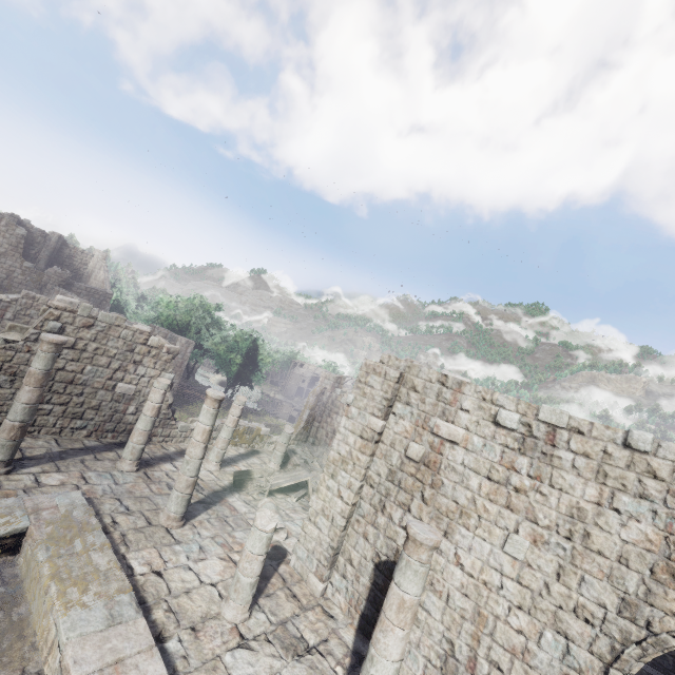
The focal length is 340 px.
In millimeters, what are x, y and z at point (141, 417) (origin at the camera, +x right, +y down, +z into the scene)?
(-6961, 2833, 12008)

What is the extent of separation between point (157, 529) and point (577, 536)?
1017 cm

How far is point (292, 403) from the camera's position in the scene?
7806cm

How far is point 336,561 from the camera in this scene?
31.0ft

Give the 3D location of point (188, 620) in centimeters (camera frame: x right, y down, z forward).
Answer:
(-307, 583, 695)

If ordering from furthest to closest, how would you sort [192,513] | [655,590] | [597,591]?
1. [192,513]
2. [597,591]
3. [655,590]

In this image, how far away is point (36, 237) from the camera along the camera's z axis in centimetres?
4128

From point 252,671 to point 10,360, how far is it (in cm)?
1160

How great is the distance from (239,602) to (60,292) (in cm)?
3631

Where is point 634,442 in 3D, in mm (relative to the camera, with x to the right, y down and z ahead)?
(5725, 2024, 6508)

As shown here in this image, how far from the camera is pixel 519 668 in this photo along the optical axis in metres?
6.59

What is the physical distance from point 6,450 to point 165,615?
21.7 feet

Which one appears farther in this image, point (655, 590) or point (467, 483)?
point (467, 483)

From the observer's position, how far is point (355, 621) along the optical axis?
8.68 meters

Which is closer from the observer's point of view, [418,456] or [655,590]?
[655,590]

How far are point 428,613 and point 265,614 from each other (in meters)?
3.78

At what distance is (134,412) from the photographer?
46.7 ft

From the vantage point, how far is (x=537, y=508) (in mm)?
7148

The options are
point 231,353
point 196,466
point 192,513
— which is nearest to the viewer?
point 196,466

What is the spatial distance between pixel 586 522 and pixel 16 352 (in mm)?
16387

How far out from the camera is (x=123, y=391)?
13648 millimetres

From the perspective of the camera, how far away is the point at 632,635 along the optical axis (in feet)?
19.3

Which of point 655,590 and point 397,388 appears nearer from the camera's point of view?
point 655,590
